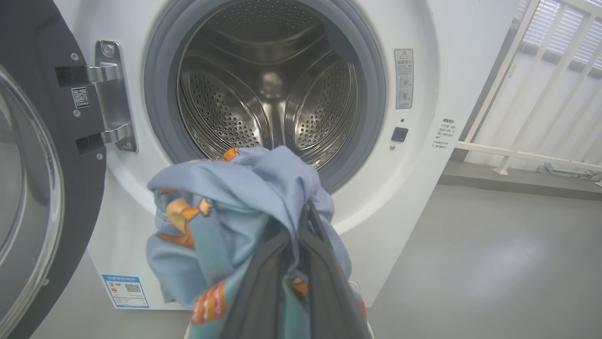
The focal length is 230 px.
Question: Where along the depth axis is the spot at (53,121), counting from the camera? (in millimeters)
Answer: Maybe 211 millimeters.

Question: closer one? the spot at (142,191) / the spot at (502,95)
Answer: The spot at (142,191), by the look of it.

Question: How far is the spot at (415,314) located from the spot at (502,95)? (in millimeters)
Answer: About 1394 millimeters.

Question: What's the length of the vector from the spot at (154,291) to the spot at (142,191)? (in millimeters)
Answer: Somewhere around 234 millimeters.

